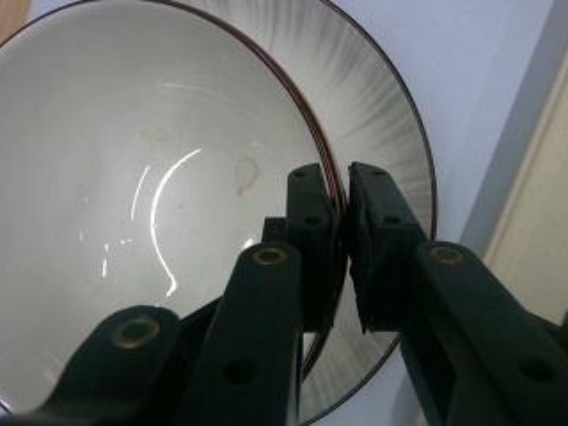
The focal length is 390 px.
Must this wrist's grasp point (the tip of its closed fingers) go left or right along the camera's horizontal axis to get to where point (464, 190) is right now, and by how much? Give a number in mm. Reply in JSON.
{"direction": "right", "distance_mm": 63}

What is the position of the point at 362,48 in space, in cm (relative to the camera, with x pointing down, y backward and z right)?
(-6.6, -15.3, 3.2)

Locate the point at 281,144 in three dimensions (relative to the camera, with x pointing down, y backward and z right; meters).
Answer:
(-0.026, -0.149, -0.001)

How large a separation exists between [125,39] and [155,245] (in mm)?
85

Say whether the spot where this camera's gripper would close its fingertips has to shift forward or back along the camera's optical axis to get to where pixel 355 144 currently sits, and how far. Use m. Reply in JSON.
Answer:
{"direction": "forward", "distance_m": 0.052}

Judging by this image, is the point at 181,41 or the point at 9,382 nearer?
the point at 181,41

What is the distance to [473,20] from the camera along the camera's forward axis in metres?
0.15

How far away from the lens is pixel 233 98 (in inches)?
5.67

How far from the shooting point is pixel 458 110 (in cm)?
15.4

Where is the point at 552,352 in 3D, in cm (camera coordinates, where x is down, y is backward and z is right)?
(1.9, -5.0, 3.7)

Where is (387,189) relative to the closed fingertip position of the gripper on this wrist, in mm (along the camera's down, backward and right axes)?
(-2, 11, 14)

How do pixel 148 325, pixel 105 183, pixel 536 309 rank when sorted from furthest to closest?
pixel 105 183
pixel 536 309
pixel 148 325

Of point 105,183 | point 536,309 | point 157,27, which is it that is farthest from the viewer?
point 105,183

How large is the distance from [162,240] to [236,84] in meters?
0.08

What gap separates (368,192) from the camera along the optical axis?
0.10 metres

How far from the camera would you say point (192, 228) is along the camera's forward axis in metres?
0.17

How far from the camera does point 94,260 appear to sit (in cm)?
17.4

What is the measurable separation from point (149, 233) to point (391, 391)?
4.98 inches

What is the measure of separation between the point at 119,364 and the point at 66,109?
12.7 cm

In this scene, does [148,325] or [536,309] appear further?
[536,309]

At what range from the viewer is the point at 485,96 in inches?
5.98

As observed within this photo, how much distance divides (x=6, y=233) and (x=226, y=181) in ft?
0.29

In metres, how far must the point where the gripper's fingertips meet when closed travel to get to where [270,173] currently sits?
0.05

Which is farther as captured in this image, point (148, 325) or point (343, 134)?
point (343, 134)

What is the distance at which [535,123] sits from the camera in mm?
142

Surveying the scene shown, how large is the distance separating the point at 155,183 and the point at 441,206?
0.12 m

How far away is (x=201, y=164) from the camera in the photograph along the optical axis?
165 mm
